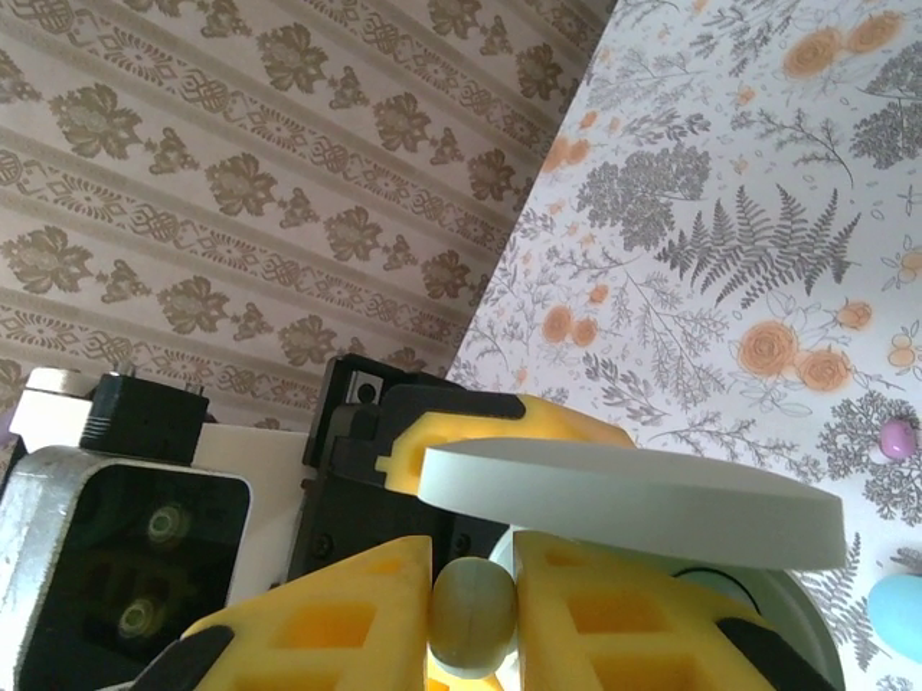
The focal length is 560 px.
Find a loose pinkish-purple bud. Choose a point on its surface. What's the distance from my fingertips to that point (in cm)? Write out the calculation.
Where the fingertips would meet: pixel (472, 559), depth ≈ 9.3 cm
Loose pinkish-purple bud: pixel (898, 436), depth ≈ 31.2 cm
Ahead = object depth - fingertip depth = 31.2 - 9.3 = 21.9 cm
Right of the fingertips ≈ 24.2 cm
Down from the fingertips ≈ 1.6 cm
Straight-line distance = √(ahead² + right² + down²) = √(21.9² + 24.2² + 1.6²) = 32.7 cm
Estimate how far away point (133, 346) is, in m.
0.599
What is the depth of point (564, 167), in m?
0.642
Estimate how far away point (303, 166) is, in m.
0.621
